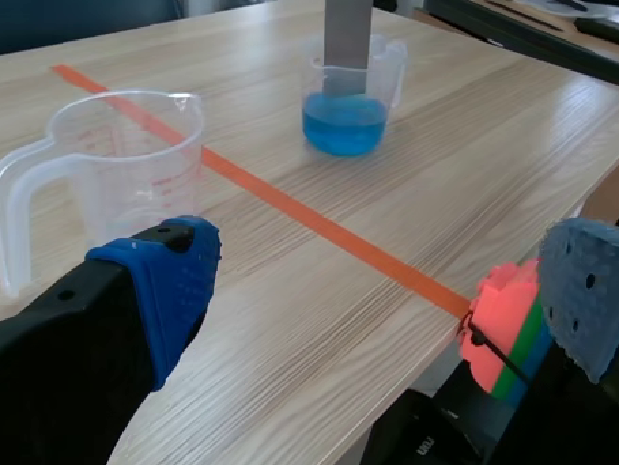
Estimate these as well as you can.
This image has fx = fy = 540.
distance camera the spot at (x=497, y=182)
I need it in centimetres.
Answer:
~48.4 centimeters
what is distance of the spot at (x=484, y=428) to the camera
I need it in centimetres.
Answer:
~53.4 centimeters
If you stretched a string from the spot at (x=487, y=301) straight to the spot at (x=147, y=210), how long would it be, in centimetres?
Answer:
~21.7 centimeters
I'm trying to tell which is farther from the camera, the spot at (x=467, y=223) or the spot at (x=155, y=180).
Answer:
the spot at (x=467, y=223)
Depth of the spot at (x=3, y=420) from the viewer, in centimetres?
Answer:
~6.9 centimeters
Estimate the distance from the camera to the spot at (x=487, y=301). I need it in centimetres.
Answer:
~31.8 centimeters
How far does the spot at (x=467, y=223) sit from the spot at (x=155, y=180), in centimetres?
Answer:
~24.4 centimeters
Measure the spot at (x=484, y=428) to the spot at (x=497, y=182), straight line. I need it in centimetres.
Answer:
~25.2 centimeters
